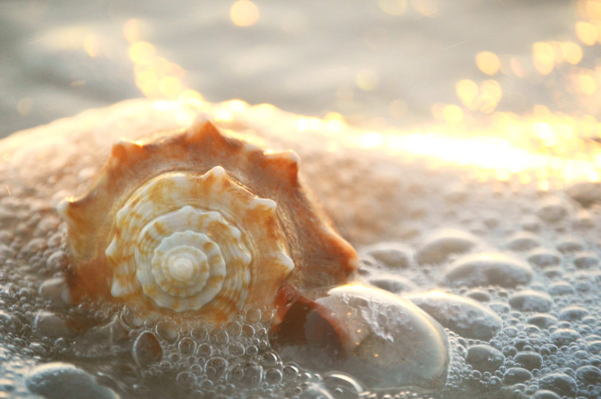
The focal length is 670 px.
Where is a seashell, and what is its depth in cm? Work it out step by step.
Location: (199, 228)
Endpoints: (67, 223), (355, 252)
Size in pixels = sqrt((355 - 67)^2 + (252 - 223)^2) = 289 px
True size: about 5.5 cm
Distance from the camera = focal length * true size / size in pixels = 670 * 5.5 / 289 = 12.8 cm
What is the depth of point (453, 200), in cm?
17.1
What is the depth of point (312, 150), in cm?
17.5
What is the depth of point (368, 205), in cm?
16.5
